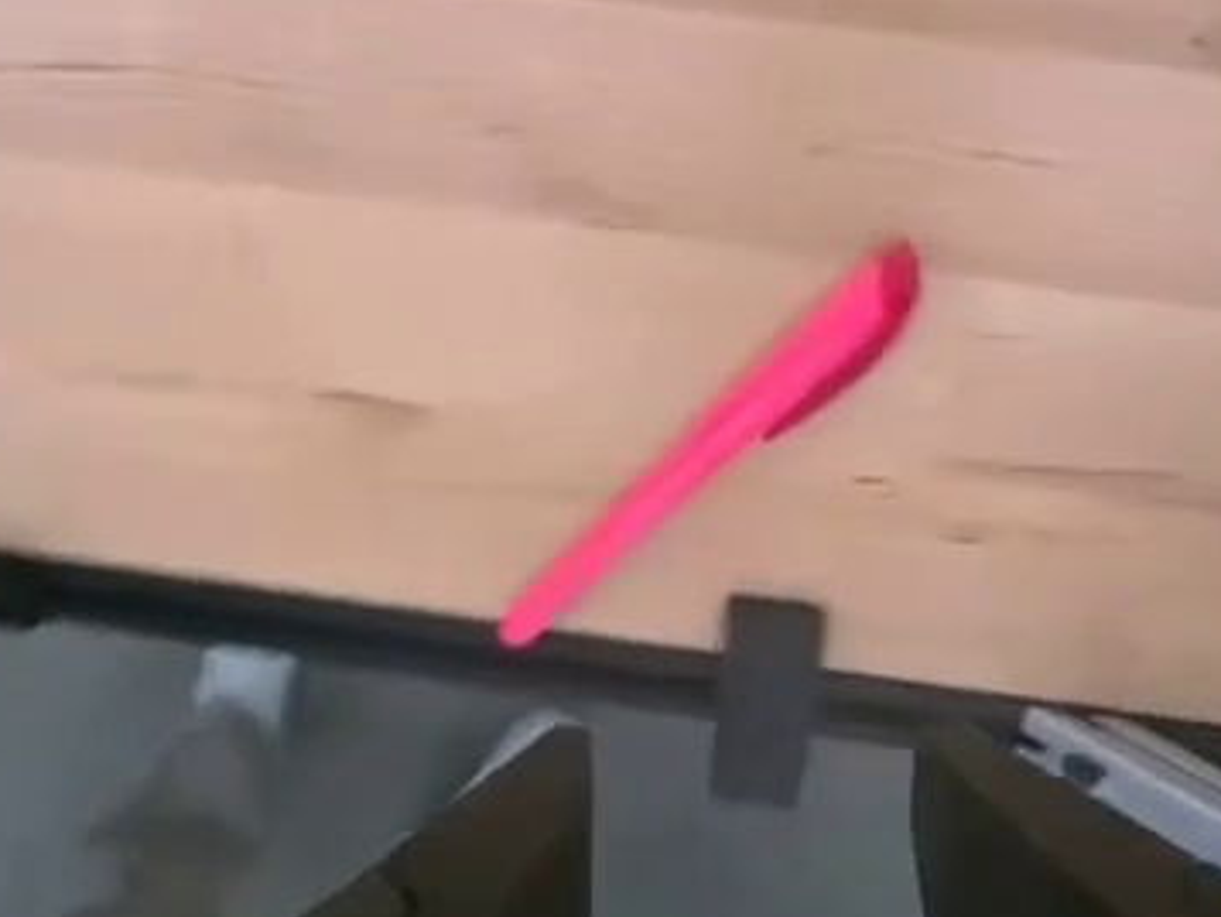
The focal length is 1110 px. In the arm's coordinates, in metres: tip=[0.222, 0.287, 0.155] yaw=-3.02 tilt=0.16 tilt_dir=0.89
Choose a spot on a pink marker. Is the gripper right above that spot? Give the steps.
Pink marker: at (716, 439)
Where the gripper would land: (782, 336)
Offset right in the picture ≈ -0.015 m
Offset up in the picture ≈ -0.025 m
Picture right, in the arm's axes = (cos(yaw), sin(yaw)) = (cos(-3.02), sin(-3.02)) = (-0.993, -0.121)
Picture up, in the arm's axes = (-sin(yaw), cos(yaw)) = (0.121, -0.993)
Move = offset right × picture right + offset up × picture up = -0.015 × (-0.993, -0.121) + (-0.025) × (0.121, -0.993) = (0.012, 0.027) m
Goal = tip + move = (0.222, 0.287) + (0.012, 0.027) = (0.234, 0.314) m
Distance to move = √(0.012² + 0.027²) = 0.030 m
Lined up (within 0.02 m)? 0.030 ≥ 0.02, so no
